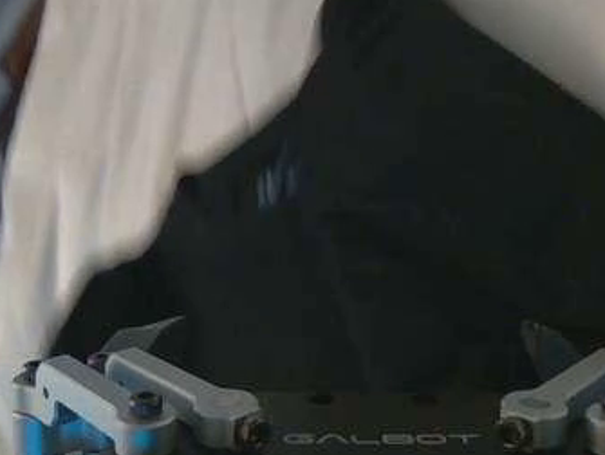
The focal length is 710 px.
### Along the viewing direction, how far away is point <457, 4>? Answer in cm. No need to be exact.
About 31 cm.

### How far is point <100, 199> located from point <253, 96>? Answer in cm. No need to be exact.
Somewhere around 24 cm.

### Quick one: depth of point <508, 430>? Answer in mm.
I'd estimate 130 mm.

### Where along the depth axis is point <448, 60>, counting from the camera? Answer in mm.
Point <448, 60> sits about 285 mm away.

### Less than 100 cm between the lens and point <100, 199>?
yes

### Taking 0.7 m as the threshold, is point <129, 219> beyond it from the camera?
no

